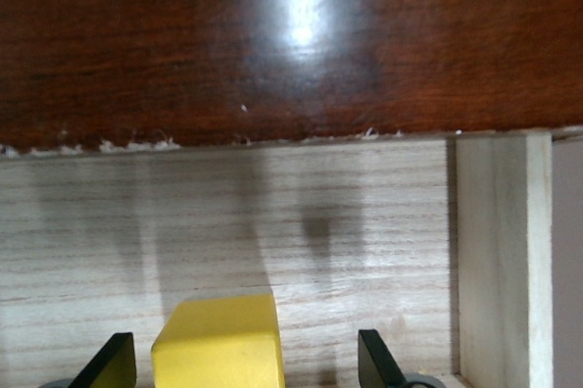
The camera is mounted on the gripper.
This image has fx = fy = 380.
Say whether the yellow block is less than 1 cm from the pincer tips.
No.
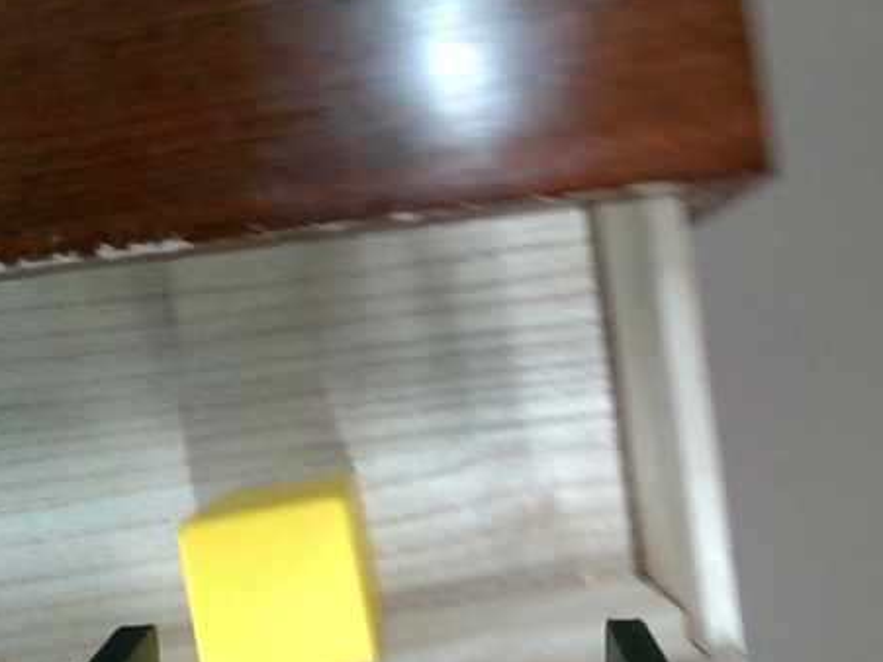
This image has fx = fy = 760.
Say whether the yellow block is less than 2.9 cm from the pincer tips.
No.
